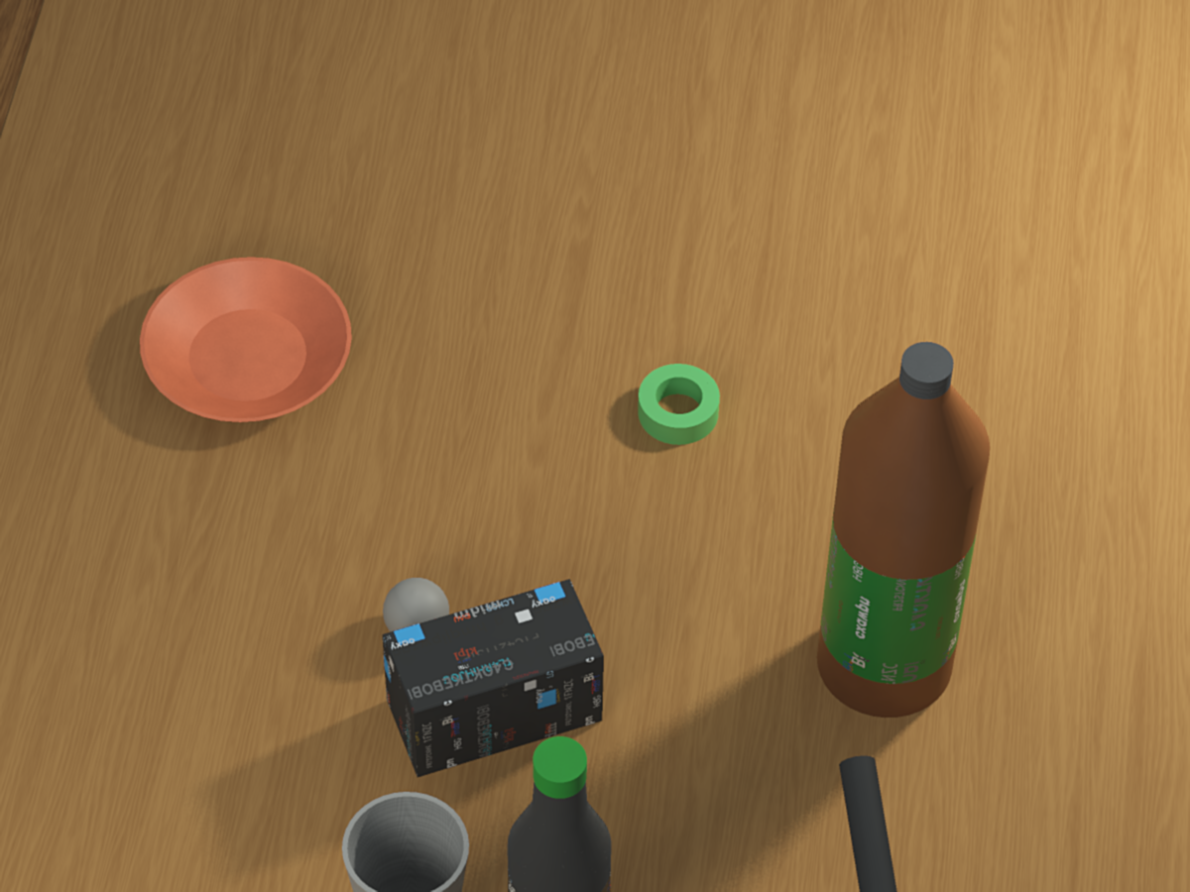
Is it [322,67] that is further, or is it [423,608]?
[322,67]

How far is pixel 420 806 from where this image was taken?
6.698 feet

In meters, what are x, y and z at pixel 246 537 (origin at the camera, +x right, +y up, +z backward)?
(-0.231, -0.061, -2.281)

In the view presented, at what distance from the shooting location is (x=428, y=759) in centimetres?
215.8

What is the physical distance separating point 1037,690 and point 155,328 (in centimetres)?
64.9

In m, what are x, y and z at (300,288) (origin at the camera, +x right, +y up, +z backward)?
(-0.204, 0.109, -2.389)

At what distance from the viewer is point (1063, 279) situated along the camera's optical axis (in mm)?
2423

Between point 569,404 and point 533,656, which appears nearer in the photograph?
point 533,656

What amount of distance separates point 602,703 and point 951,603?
0.763 feet

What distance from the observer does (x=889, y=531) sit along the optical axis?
2.043 m

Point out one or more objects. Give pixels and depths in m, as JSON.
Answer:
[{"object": "box", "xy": [494, 677], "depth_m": 2.126}, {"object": "bottle", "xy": [559, 828], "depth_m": 1.939}]

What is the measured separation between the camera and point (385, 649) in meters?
2.150

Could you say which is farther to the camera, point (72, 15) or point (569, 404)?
point (72, 15)

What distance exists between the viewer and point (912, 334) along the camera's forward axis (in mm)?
2391

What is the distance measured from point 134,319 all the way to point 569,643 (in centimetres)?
44.6

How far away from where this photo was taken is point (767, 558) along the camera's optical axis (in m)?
2.276

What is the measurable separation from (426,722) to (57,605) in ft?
0.933

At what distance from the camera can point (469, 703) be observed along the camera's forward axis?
6.968 ft
